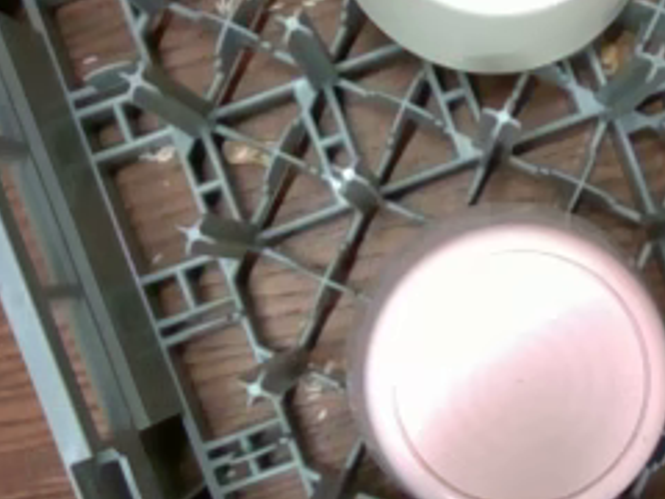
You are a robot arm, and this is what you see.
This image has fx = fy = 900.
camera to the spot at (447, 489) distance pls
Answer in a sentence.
Looking through the camera, the spot at (447, 489) is about 11.0 in away.
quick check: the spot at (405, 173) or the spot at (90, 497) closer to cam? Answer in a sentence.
Out of the spot at (405, 173) and the spot at (90, 497), closest to the camera is the spot at (90, 497).
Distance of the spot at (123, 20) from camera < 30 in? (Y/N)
Y.
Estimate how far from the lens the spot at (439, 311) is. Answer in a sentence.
The depth of the spot at (439, 311) is 11.0 in.
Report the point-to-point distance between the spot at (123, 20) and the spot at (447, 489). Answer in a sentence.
The direct distance between the spot at (123, 20) and the spot at (447, 489) works out to 9.2 in.
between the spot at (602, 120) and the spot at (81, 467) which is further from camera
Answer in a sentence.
Checking the spot at (602, 120) against the spot at (81, 467), the farther from the camera turns out to be the spot at (602, 120).
